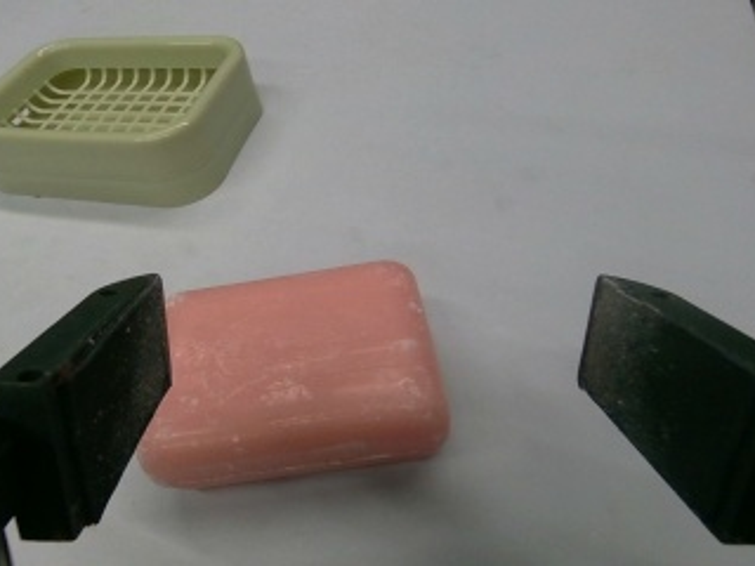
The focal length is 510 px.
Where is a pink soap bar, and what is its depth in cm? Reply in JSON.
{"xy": [305, 395], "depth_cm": 12.4}
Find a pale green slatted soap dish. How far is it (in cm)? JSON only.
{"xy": [102, 95], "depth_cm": 26.0}
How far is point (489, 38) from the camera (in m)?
0.272
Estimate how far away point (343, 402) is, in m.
0.122
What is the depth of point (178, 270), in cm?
19.5
